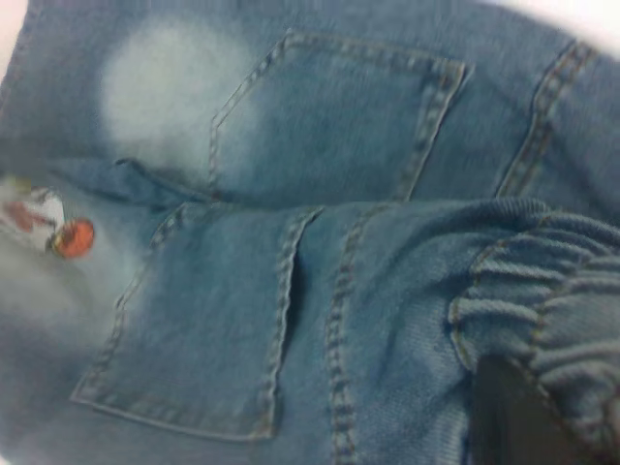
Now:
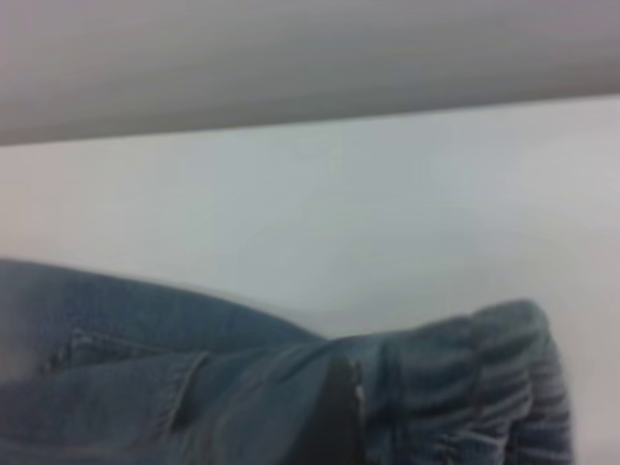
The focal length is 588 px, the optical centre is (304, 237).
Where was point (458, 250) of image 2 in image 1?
out of view
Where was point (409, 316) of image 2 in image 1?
out of view
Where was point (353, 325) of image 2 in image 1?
out of view
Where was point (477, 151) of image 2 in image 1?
out of view
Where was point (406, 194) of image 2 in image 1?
out of view
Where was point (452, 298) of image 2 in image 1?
out of view
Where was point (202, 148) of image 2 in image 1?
out of view
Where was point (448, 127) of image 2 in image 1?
out of view
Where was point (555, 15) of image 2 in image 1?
out of view
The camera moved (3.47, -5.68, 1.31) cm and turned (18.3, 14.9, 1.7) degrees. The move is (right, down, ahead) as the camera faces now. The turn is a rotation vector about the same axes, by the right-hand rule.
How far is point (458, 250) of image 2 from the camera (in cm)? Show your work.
Match in image 1: out of view, so can't triangulate
Depth by eye ≈ 24.8 cm
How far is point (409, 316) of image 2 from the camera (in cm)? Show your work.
Match in image 1: out of view, so can't triangulate
Depth by eye ≈ 24.0 cm
